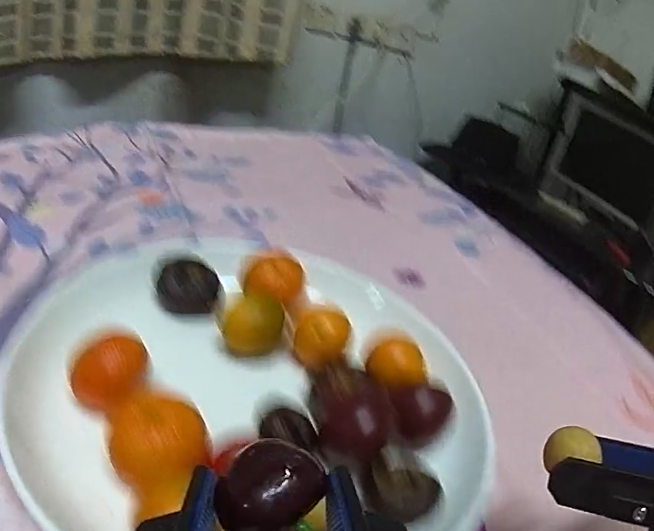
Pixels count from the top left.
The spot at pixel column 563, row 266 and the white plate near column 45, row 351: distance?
Approx. 109.6 cm

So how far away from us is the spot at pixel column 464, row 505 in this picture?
Approx. 18.9 cm

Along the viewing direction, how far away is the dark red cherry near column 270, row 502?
Approx. 9.8 cm

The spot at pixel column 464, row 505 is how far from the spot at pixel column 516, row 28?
Approx. 159.7 cm

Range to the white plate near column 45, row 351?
Approx. 21.6 cm

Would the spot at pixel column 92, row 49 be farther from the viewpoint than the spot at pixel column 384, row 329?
Yes

